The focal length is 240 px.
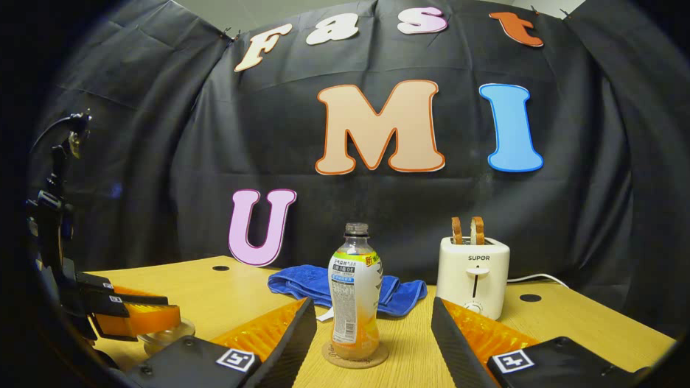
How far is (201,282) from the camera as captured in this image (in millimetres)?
531

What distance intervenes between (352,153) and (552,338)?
28.31 inches

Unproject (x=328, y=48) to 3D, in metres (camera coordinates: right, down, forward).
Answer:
(-0.094, -0.663, 0.772)

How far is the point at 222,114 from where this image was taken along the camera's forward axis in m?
0.95

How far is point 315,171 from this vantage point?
739mm

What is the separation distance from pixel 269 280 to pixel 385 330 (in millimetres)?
330

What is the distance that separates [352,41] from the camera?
0.73 meters

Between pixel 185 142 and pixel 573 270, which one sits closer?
pixel 573 270

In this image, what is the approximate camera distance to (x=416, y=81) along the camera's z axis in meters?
0.63

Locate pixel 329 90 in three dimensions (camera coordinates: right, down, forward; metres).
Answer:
(-0.064, -0.405, 0.738)

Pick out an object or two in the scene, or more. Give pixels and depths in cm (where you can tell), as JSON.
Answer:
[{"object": "blue towel", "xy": [307, 283], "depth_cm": 53.5}, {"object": "water bottle", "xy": [354, 293]}]

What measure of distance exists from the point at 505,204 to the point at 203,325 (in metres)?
0.76

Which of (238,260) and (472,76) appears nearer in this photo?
(472,76)

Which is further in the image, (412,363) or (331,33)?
(331,33)

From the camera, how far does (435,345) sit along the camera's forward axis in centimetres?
28.3

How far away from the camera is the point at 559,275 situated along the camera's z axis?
419 mm

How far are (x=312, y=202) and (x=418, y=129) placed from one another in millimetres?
406

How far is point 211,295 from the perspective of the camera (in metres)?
0.46
